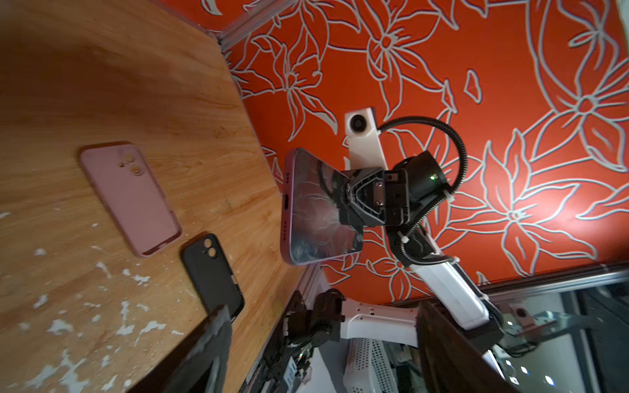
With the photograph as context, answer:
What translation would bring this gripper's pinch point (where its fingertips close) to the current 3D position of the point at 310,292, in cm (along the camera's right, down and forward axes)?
(-2.7, 25.5, 60.4)

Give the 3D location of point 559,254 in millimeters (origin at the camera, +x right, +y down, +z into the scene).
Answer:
(701, 180, 644)

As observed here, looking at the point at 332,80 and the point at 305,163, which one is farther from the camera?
the point at 332,80

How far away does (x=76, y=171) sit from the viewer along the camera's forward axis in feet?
0.884

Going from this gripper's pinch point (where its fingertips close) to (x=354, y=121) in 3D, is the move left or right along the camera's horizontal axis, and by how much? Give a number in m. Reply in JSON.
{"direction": "right", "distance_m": 0.046}

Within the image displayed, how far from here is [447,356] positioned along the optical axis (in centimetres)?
7.0

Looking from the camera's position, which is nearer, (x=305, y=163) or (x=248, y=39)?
(x=305, y=163)

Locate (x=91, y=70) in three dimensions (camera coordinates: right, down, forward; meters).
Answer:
(-0.332, -0.161, 0.320)

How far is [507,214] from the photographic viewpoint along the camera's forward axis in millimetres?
652

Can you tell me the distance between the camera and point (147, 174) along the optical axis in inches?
13.52

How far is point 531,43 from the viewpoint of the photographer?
0.551 meters

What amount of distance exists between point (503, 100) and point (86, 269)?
0.887m

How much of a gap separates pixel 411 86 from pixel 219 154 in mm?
551

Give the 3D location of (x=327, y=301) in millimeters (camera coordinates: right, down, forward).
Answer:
(17, 238, 501)

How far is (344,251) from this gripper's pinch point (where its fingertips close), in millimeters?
109

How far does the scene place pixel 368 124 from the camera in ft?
0.906

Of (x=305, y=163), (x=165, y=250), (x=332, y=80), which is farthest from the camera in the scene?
(x=332, y=80)

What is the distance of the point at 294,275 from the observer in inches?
25.41

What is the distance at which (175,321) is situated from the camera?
1.041 feet

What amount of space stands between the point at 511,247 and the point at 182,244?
0.869 meters

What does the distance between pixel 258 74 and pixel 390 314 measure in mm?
753

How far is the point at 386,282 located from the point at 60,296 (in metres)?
0.794

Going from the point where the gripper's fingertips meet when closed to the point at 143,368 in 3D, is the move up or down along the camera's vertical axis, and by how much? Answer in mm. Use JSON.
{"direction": "down", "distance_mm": 153}

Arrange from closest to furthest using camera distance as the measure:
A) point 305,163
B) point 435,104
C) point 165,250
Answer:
point 305,163
point 165,250
point 435,104

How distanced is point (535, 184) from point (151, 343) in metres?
0.907

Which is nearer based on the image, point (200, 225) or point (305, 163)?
point (305, 163)

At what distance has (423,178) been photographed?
0.321 meters
